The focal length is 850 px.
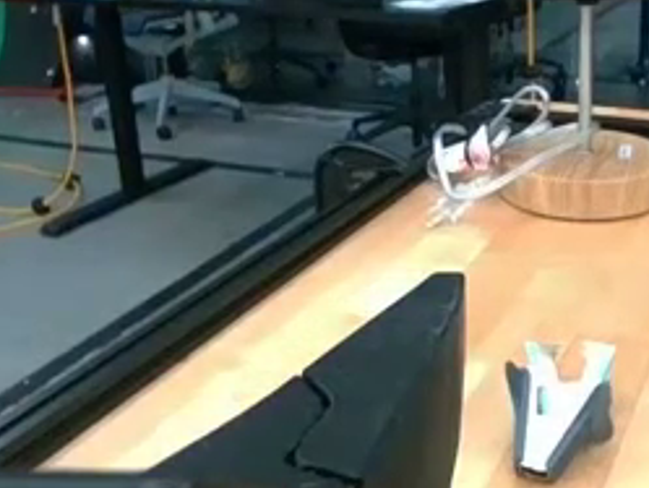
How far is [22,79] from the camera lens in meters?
4.247

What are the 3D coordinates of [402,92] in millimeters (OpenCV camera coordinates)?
(359, -686, 3806)

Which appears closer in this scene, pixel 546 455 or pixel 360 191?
pixel 546 455

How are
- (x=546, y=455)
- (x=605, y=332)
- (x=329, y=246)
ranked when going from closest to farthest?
(x=546, y=455), (x=605, y=332), (x=329, y=246)

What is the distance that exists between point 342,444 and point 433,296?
3.5 centimetres

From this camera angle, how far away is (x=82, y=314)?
94.87 inches

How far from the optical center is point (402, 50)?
250.6 cm

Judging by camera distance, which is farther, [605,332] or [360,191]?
[360,191]

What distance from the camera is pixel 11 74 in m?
4.251

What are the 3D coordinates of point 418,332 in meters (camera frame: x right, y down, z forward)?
(0.010, 0.009, 0.086)

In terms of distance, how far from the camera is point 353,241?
626 mm

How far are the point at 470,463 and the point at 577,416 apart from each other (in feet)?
0.174

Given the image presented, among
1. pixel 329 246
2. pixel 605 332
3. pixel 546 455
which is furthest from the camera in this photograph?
pixel 329 246

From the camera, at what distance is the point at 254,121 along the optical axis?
13.212 ft

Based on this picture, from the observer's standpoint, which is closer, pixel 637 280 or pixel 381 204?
pixel 637 280

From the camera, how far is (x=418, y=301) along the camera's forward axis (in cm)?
9.6

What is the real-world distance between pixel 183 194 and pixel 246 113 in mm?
1035

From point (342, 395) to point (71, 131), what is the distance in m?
3.921

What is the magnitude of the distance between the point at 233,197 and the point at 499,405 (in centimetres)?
275.3

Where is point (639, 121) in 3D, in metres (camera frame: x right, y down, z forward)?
(0.315, -0.121, 0.801)

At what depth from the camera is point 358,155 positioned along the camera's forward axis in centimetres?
72.3

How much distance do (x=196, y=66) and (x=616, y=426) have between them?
396.4 centimetres

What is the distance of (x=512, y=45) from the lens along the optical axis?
2628 mm
